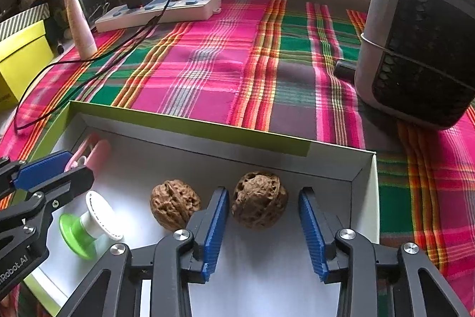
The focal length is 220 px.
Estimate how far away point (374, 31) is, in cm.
13.0
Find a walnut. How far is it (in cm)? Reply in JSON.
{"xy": [260, 195], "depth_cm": 10.3}
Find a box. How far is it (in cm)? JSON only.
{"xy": [264, 306], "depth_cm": 9.2}
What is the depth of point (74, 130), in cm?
14.6
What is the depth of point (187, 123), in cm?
12.3
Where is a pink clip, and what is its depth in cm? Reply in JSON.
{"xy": [92, 153], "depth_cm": 12.6}
